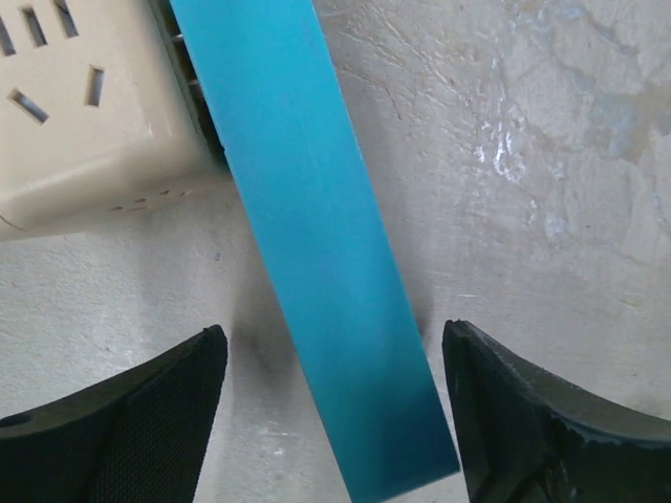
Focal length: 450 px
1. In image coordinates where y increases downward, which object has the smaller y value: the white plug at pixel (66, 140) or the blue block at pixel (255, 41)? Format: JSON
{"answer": "the blue block"}
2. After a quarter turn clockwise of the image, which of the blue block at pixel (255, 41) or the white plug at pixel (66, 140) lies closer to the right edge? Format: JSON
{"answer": "the blue block"}
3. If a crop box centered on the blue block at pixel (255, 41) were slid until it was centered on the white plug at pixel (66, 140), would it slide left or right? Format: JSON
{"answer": "left"}
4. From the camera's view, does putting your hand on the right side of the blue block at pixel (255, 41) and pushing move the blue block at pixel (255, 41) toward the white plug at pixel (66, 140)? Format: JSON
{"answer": "yes"}
